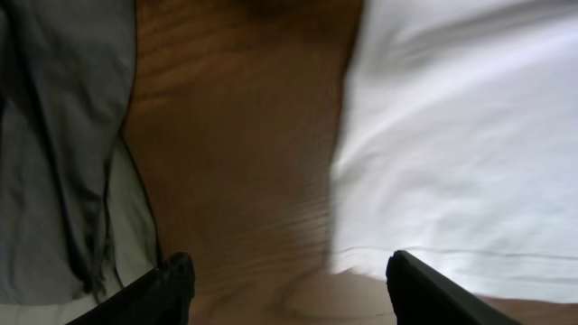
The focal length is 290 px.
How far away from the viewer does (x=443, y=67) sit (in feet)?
0.675

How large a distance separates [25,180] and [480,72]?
1.039 ft

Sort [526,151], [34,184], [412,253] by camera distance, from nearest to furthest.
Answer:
[34,184]
[526,151]
[412,253]

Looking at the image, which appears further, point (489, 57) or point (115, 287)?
point (115, 287)

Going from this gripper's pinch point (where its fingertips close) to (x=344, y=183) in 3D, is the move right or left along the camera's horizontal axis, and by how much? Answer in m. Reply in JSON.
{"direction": "right", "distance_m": 0.045}

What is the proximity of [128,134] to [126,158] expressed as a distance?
0.020 m

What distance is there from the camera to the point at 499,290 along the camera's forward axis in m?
0.250

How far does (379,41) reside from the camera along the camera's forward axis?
20.8cm

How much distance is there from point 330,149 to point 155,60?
0.511ft

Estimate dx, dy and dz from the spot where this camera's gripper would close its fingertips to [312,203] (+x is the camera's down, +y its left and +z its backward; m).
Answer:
(0.001, -0.019, -0.155)

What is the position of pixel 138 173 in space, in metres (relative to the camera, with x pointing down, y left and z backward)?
(0.010, 0.137, -0.261)

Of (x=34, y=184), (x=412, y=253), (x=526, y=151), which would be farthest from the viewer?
(x=412, y=253)

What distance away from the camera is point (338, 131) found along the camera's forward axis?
23.0 centimetres

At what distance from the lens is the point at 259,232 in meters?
0.264

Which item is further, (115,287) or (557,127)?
(115,287)

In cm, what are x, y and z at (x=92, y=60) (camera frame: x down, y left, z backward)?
(-7.8, 15.2, -22.1)

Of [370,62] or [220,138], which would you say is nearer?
[370,62]

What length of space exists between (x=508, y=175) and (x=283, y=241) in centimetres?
18.9

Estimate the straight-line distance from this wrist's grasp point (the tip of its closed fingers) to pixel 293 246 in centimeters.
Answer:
17.3

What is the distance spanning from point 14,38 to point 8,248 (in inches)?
5.60

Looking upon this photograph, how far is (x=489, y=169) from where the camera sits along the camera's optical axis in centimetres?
22.3

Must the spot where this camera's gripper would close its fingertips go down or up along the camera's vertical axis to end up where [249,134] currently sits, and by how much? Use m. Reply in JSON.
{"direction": "up", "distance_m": 0.057}

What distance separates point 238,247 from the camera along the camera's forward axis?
271mm

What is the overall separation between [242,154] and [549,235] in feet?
0.837

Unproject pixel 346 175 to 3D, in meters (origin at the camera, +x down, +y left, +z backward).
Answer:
(0.010, -0.045, -0.239)

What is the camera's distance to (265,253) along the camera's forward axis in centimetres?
26.9

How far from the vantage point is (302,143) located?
236 millimetres
